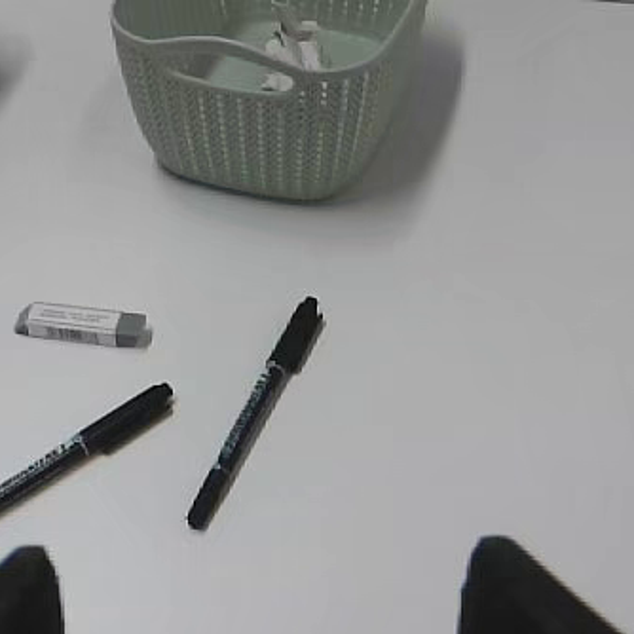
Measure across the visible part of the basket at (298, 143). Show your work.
Actual span ≈ 14.0 cm
Edge pixels: (131, 100), (397, 100)
Apparent span = 397 − 131 = 266 px
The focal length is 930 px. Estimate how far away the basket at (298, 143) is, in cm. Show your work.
Distance from the camera = focal length × actual span ÷ apparent span = 930 × 14.0 ÷ 266 = 48.9 cm
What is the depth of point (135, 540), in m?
0.387
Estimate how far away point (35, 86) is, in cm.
58.5
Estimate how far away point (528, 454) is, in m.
0.413
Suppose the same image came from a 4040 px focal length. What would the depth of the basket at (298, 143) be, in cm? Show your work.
Distance from the camera = focal length × actual span ÷ apparent span = 4040 × 14.0 ÷ 266 = 212.6 cm
